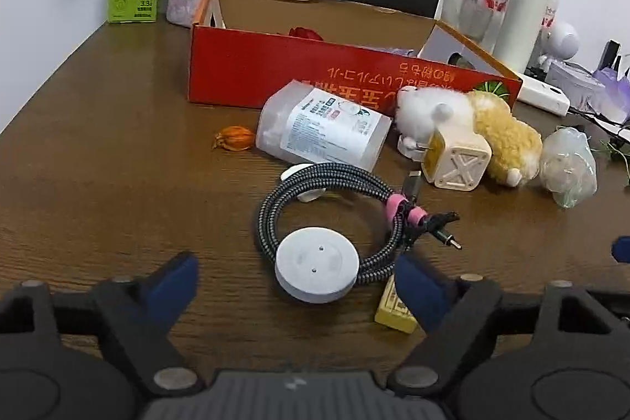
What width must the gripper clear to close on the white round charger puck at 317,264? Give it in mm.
around 41 millimeters

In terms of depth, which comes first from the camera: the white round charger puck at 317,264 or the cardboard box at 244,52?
the white round charger puck

